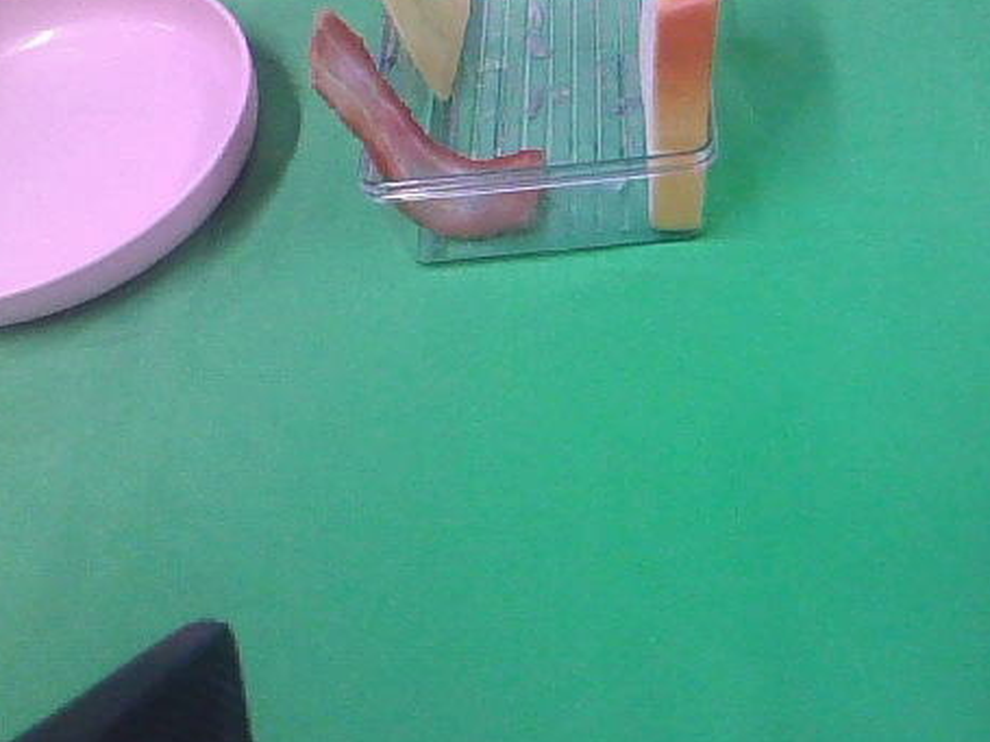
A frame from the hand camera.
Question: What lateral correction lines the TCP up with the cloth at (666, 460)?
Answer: right: 13 millimetres

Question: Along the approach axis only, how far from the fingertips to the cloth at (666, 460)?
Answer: around 242 millimetres

